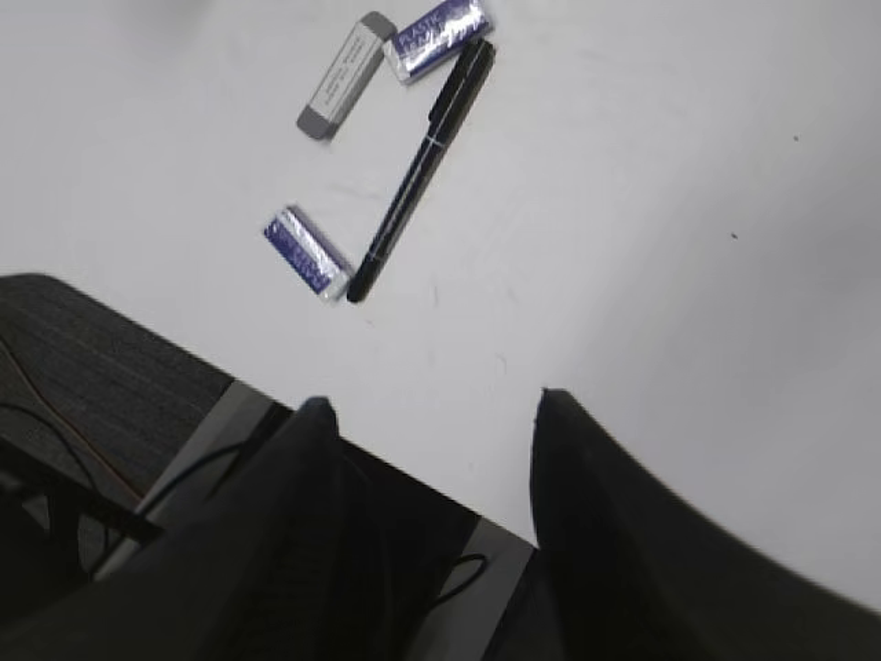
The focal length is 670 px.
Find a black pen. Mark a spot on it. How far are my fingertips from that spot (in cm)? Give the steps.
Where the fingertips would meet: at (437, 447), depth: about 12.1 cm
Black pen: at (472, 68), depth: about 30.2 cm
Forward = object depth - fingertip depth = 30.2 - 12.1 = 18.1 cm
Right of the fingertips: about 1.4 cm
Down from the fingertips: about -13.1 cm
Total distance = sqrt(forward^2 + right^2 + down^2) = sqrt(18.1^2 + 1.4^2 + (-13.1)^2) = 22.4 cm
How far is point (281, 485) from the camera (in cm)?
8.6
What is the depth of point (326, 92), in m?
0.321
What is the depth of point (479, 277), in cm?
32.6
